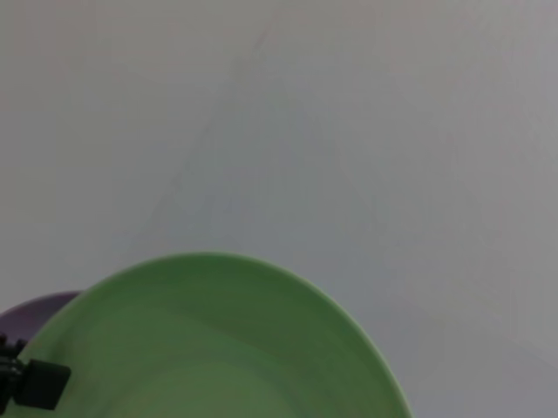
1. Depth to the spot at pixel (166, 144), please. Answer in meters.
It's roughly 0.644 m from the lens.
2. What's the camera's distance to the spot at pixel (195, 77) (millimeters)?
Depth: 665 mm.
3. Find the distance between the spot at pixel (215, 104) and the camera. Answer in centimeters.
I'd estimate 65.1 cm.
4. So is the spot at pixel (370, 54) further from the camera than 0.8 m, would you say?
Nope.
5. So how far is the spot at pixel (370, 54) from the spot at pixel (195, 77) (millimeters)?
approx 217 mm
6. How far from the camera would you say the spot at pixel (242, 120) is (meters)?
0.639 m.
